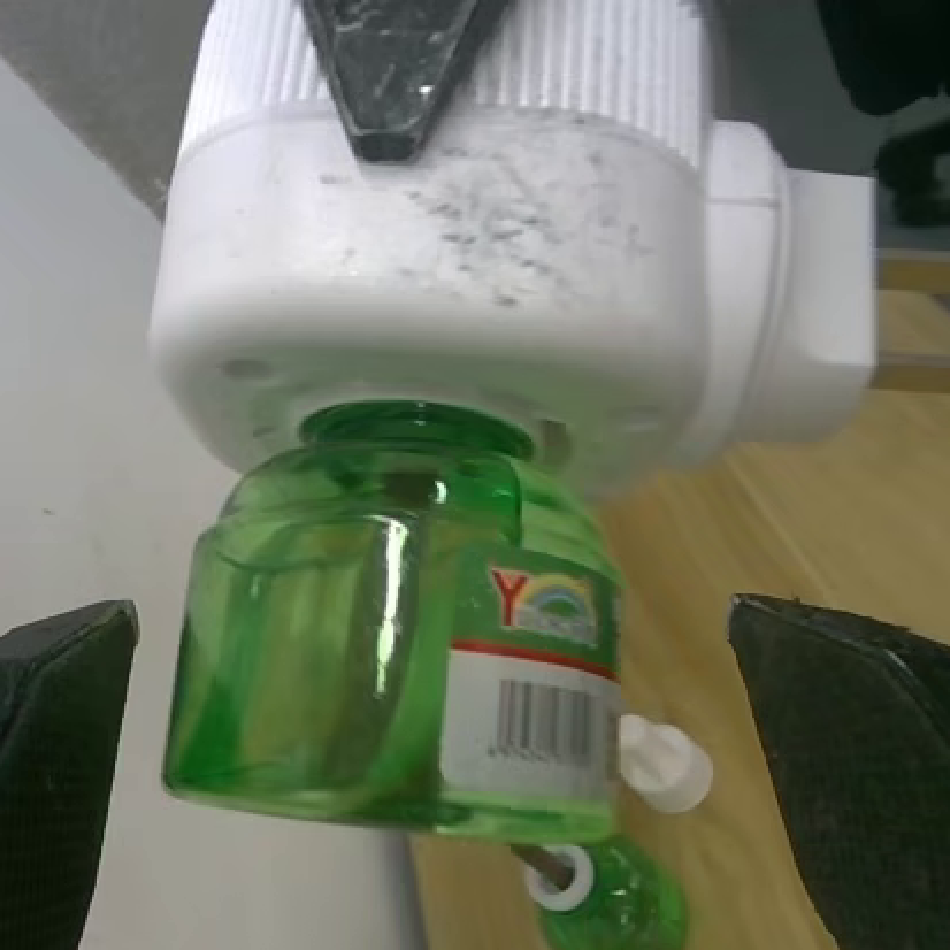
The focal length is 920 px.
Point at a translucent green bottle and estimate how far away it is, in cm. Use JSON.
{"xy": [401, 645], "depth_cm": 8.0}
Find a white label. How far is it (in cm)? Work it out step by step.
Position in the image: (530, 725)
Edges: (524, 795), (538, 664)
Size in the image = √((538 - 524)² + (795 - 664)²) = 132 px
True size ≈ 1.1 cm
Distance from the camera = focal length · true size / size in the image = 920 · 1.1 / 132 = 7.7 cm
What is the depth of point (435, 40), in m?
0.071
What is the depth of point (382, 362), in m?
0.078
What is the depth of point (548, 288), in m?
0.072
